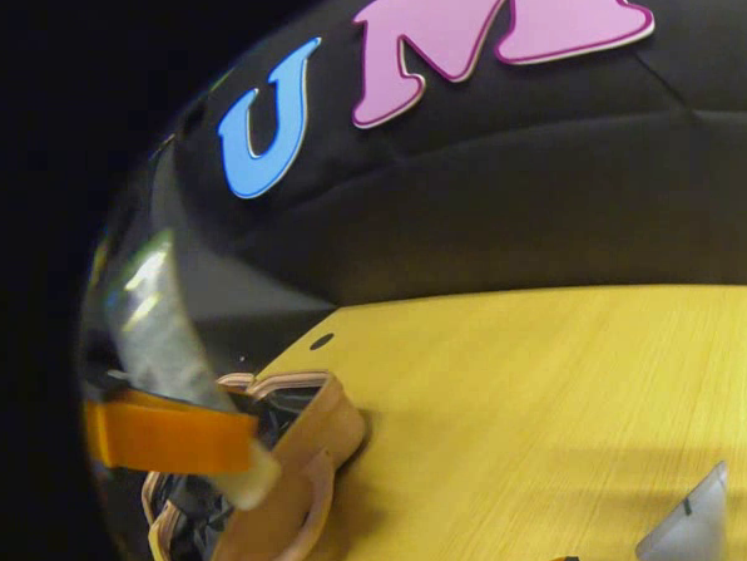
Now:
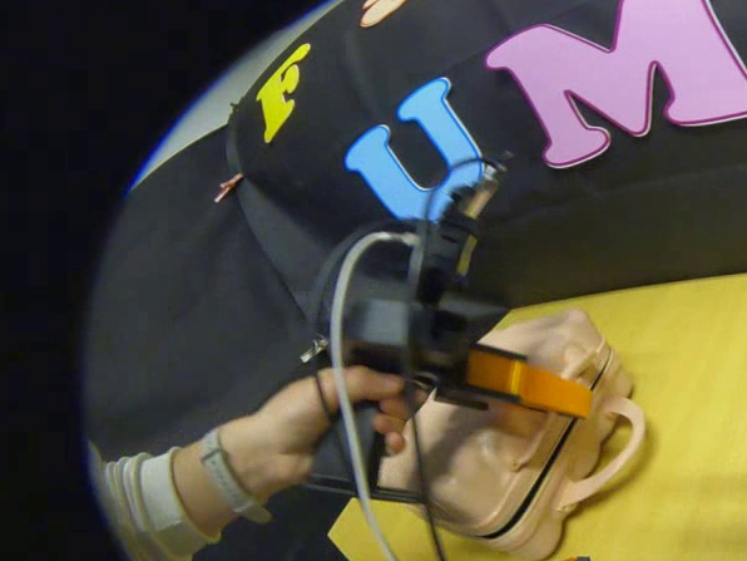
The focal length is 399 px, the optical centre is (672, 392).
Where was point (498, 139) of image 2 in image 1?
[322, 99]
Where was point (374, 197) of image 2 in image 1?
[222, 166]
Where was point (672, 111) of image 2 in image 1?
[506, 46]
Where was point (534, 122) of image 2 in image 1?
[359, 75]
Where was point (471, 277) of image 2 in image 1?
[294, 266]
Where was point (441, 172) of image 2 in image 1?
[271, 138]
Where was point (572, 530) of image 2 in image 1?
out of view
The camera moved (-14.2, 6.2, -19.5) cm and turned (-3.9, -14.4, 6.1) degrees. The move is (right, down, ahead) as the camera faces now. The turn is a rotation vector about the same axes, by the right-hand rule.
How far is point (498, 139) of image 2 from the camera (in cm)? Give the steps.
Match in image 1: (322, 99)
Lens distortion: too large to triangulate
Estimated depth ≈ 47.0 cm
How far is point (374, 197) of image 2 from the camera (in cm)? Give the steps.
Match in image 1: (222, 166)
Lens distortion: too large to triangulate
Estimated depth ≈ 53.3 cm
